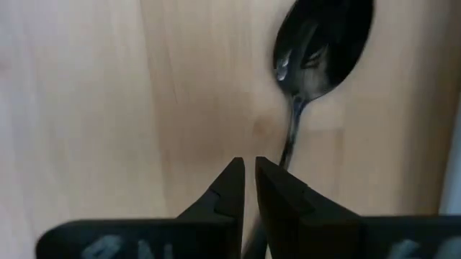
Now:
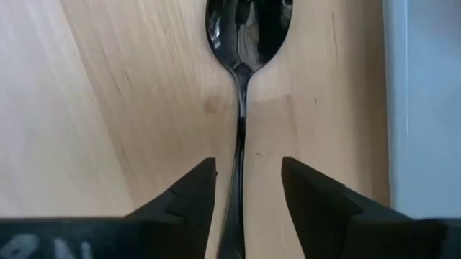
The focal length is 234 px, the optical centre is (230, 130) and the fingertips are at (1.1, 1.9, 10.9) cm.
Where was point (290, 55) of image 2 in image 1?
[352, 88]
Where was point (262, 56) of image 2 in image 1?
[324, 85]
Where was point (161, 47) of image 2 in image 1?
[224, 60]
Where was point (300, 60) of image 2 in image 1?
[361, 94]
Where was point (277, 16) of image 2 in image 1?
[348, 49]
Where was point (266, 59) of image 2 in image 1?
[328, 88]
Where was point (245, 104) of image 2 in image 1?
[296, 128]
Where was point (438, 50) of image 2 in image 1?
out of view
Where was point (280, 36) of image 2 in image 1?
[347, 67]
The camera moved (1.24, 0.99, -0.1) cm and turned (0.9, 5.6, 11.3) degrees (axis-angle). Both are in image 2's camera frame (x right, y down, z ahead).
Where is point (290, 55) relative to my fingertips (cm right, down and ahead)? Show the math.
Same point in image 1: (352, 88)
Lens distortion: small
Corrected for the turn = (352, 88) rotated by (-0.9, -5.6, -11.3) degrees = (314, 74)
Shift in x = 314 - 290 = 24 px
Pixels from centre = 314 - 230 = 84 px
Depth = (focal length * move right - pixels from centre * move ahead) / shift = (234 * 1.24 - 84 * (-0.1)) / 24 = (290.16 - (-8.4)) / 24 = 298.56 / 24 = 12.4 cm
Right of the camera = (x - centre x) * depth / focal length = (290 - 230) * 12.4 / 234 = 3.2 cm
Down from the camera = (y - centre y) * depth / focal length = (55 - 130) * 12.4 / 234 = -4.0 cm
From the fingertips = (right, down, depth) - fingertips = (3.2, -4.0, 12.4) - (1.1, 1.9, 10.9) = (2.1, -5.9, 1.5) cm
Between the fingers? no
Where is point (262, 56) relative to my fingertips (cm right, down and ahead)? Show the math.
Same point in image 1: (324, 85)
Lens distortion: small
Corrected for the turn = (324, 85) rotated by (-0.9, -5.6, -11.3) degrees = (288, 75)
Shift in x = 288 - 262 = 26 px
Pixels from centre = 288 - 230 = 58 px
Depth = (focal length * move right - pixels from centre * move ahead) / shift = (234 * 1.24 - 58 * (-0.1)) / 26 = (290.16 - (-5.8)) / 26 = 295.96 / 26 = 11.4 cm
Right of the camera = (x - centre x) * depth / focal length = (262 - 230) * 11.4 / 234 = 1.6 cm
Down from the camera = (y - centre y) * depth / focal length = (56 - 130) * 11.4 / 234 = -3.6 cm
From the fingertips = (right, down, depth) - fingertips = (1.6, -3.6, 11.4) - (1.1, 1.9, 10.9) = (0.5, -5.5, 0.5) cm
Between the fingers? no
